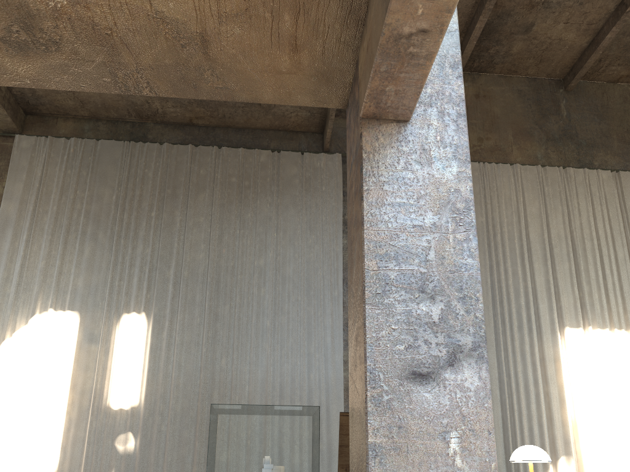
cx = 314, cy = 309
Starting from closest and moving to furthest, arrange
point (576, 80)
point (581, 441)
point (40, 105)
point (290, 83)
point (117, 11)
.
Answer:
point (117, 11)
point (290, 83)
point (581, 441)
point (40, 105)
point (576, 80)

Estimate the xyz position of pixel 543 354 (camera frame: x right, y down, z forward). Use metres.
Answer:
(5.12, 1.02, 12.12)

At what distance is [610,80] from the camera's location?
48.6 ft

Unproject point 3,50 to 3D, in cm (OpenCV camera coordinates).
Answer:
(-214, -178, 371)

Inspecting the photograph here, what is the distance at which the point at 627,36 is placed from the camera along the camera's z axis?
13.3 metres

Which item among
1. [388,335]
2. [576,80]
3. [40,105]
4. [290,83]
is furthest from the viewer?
[576,80]

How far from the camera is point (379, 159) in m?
3.46

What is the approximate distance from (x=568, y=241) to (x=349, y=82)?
10.8 m

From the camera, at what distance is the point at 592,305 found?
1263 centimetres

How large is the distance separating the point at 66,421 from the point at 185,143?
273 inches

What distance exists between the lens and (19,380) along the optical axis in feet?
35.8

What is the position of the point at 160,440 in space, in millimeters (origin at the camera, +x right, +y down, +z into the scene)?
(-3100, 2657, 10876)

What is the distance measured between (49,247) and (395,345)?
35.7 ft

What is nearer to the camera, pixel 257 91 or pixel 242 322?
pixel 257 91

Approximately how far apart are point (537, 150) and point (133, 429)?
11.9 meters

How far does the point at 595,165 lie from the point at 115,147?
473 inches

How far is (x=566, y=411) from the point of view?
11.8 meters

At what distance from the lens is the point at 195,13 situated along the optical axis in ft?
11.2

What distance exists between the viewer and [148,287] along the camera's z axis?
11789mm

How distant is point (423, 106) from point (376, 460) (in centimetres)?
231

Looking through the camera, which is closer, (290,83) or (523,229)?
(290,83)

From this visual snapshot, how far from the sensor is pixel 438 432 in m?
2.97

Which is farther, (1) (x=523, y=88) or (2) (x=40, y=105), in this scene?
(1) (x=523, y=88)
